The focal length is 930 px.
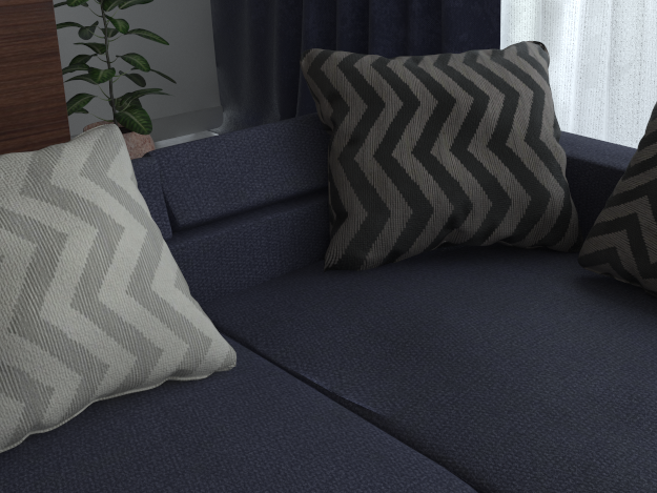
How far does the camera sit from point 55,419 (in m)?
1.42

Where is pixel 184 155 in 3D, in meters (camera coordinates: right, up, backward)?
(-0.29, 0.18, -1.88)

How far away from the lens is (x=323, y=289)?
1.90m

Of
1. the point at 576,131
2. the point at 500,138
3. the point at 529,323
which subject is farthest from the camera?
the point at 576,131

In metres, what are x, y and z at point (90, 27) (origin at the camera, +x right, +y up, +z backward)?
(-0.85, 0.79, -3.37)

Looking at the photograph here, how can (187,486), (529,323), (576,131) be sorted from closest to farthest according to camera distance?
1. (187,486)
2. (529,323)
3. (576,131)

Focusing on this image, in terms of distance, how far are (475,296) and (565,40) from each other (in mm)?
1310

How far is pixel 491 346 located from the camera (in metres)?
1.61

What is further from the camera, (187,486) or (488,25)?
(488,25)

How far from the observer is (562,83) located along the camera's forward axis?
285 cm

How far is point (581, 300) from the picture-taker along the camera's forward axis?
1.79 meters

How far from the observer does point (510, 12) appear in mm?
2909

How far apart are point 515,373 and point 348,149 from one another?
0.66 meters

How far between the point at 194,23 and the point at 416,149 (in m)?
2.36

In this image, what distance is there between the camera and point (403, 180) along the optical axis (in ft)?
6.31

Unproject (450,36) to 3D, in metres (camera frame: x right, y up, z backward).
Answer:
(0.40, 0.69, -3.02)

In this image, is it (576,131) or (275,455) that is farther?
(576,131)

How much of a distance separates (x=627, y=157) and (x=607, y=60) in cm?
78

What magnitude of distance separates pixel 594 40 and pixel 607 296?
1170mm

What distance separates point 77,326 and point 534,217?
39.4 inches

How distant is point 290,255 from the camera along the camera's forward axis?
6.59 feet

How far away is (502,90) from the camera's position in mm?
1998

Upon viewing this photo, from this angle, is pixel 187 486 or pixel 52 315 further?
pixel 52 315
